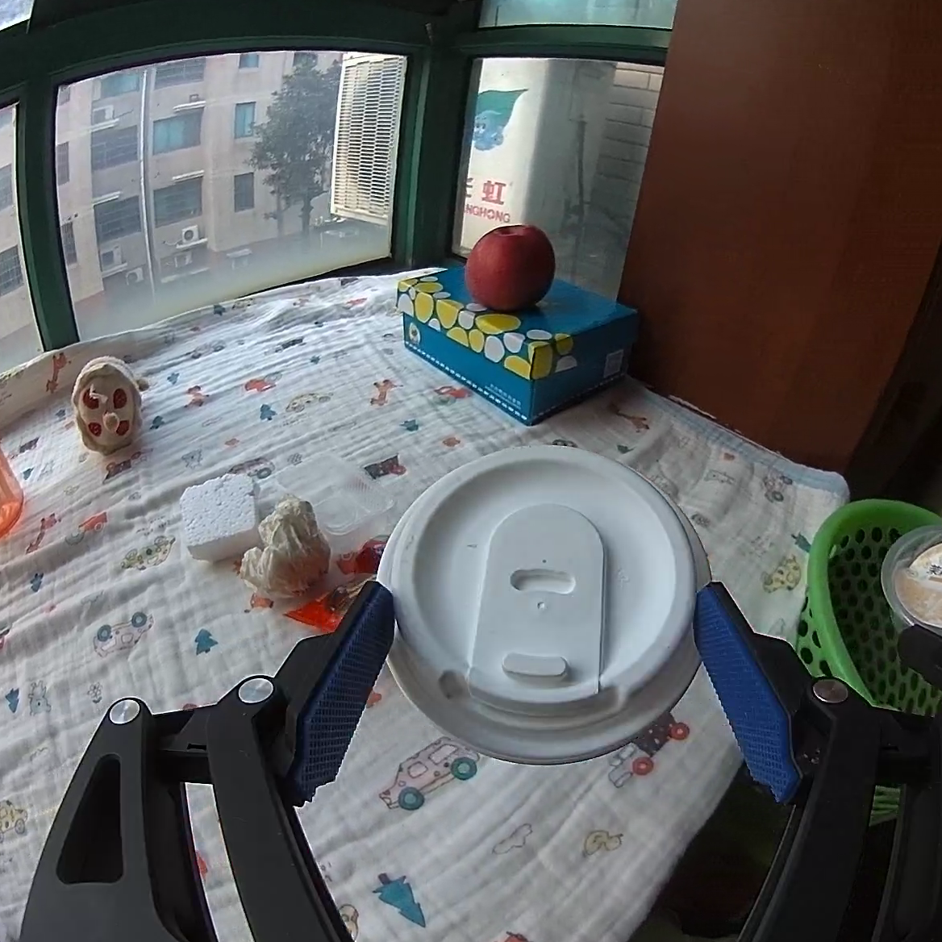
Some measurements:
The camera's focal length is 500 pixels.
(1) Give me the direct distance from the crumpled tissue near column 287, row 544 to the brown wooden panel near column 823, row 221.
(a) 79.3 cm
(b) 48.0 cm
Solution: (b) 48.0 cm
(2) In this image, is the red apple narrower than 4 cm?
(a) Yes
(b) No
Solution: (b) No
